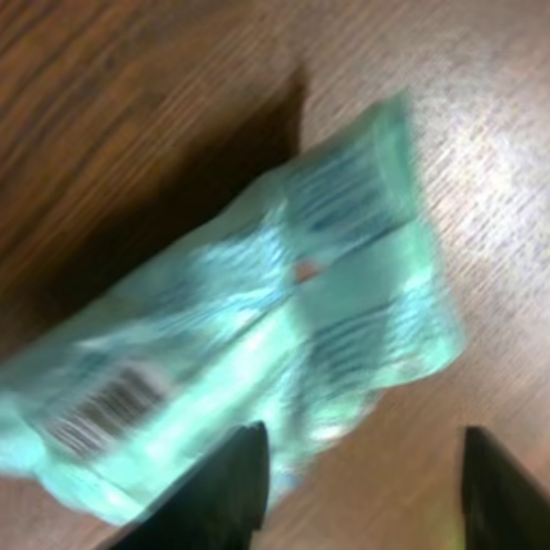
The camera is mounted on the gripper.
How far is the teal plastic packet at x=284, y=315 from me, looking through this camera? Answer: It's roughly 12.6 cm from the lens.
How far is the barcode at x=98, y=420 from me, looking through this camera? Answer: It's roughly 10.7 cm from the lens.
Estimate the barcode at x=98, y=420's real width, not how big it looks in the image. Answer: 1.2 cm, roughly.
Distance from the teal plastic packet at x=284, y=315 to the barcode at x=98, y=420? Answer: approx 4.8 cm
